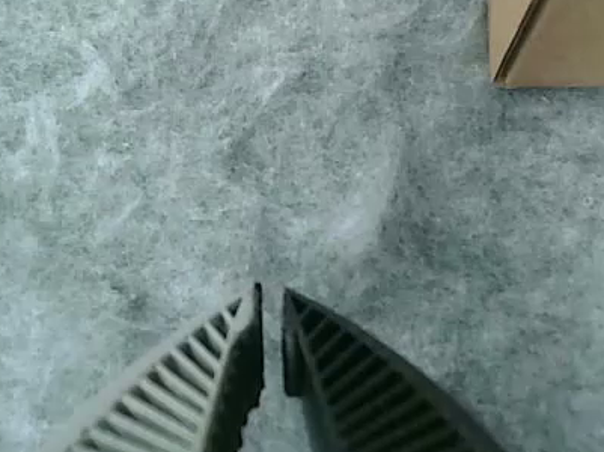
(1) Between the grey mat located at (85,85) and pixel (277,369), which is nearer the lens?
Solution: pixel (277,369)
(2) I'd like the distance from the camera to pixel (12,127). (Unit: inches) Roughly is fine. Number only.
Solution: 7
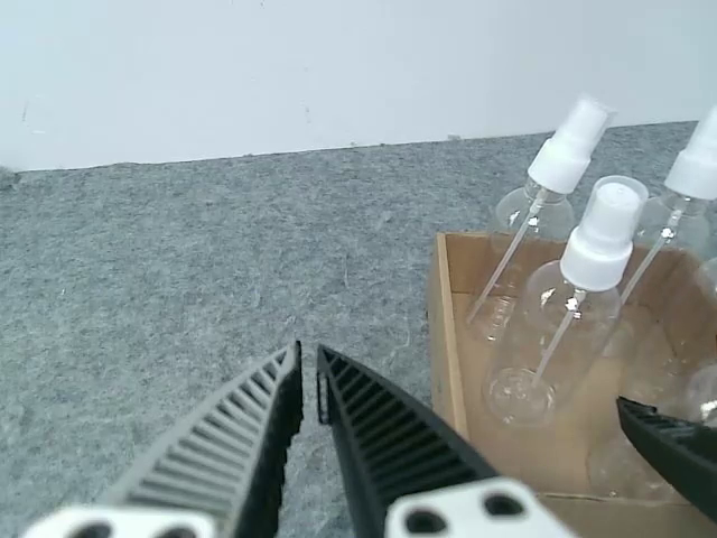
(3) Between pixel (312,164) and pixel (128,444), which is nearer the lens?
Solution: pixel (128,444)
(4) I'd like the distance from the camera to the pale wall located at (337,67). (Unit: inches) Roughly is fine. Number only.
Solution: 20
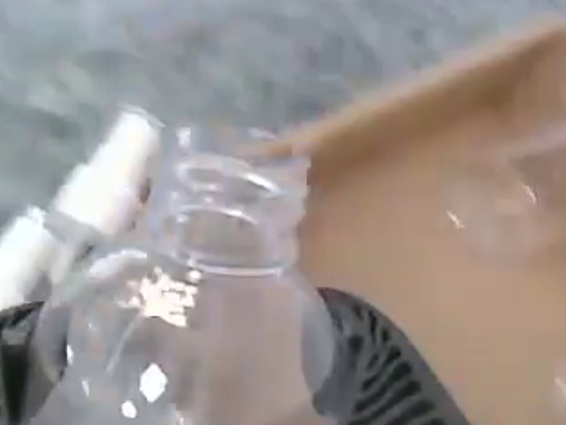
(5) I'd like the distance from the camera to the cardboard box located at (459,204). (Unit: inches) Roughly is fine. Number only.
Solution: 12
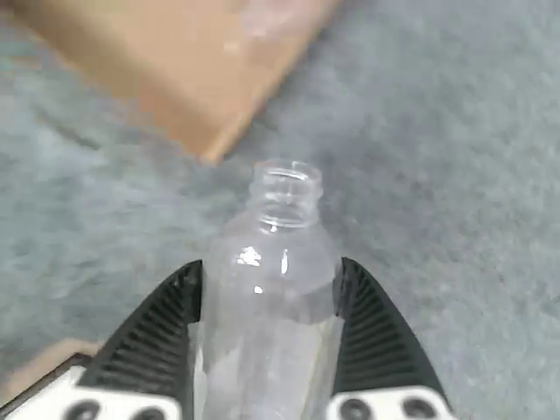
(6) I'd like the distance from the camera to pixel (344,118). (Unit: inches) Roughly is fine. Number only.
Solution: 10
